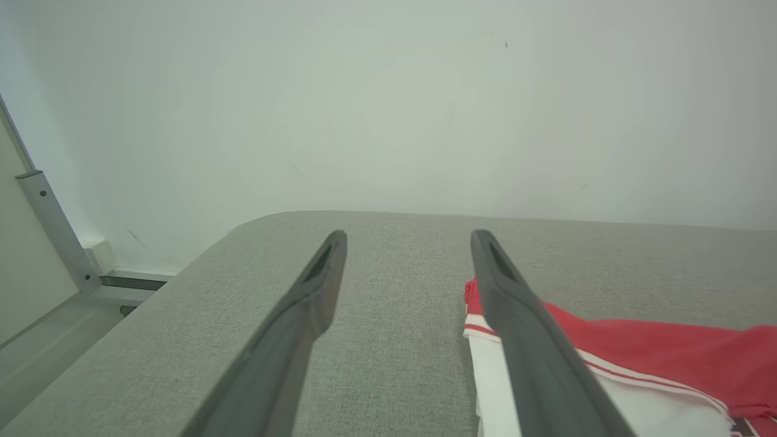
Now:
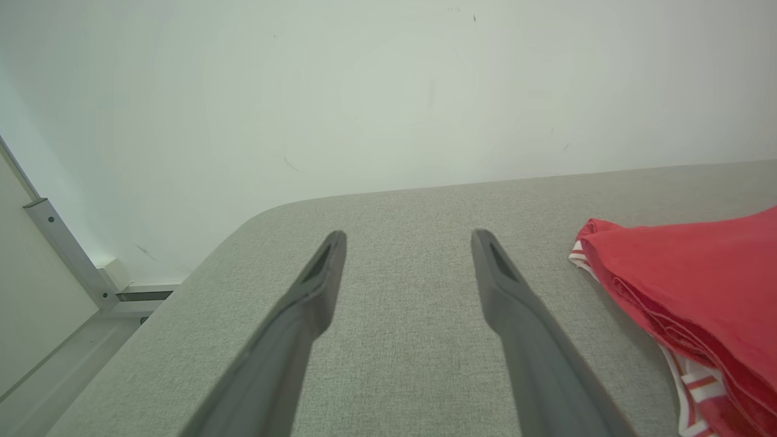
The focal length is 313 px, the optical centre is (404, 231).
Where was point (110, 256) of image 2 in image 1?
[99, 237]
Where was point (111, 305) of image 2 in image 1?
[93, 288]
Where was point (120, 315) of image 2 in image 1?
[100, 300]
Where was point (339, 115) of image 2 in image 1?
[353, 125]
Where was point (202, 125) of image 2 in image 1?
[210, 116]
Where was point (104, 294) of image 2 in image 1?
[87, 276]
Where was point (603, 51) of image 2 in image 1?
[635, 93]
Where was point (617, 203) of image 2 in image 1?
[639, 261]
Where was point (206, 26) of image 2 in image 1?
[227, 16]
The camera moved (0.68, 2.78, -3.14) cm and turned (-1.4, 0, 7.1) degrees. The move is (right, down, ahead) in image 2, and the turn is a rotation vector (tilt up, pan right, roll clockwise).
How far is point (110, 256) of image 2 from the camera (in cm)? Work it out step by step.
In image 1: (99, 237)
Lens distortion: too large to triangulate
Depth ≈ 84.4 cm
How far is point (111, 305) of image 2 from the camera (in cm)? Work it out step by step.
In image 1: (93, 288)
Lens distortion: too large to triangulate
Depth ≈ 80.0 cm
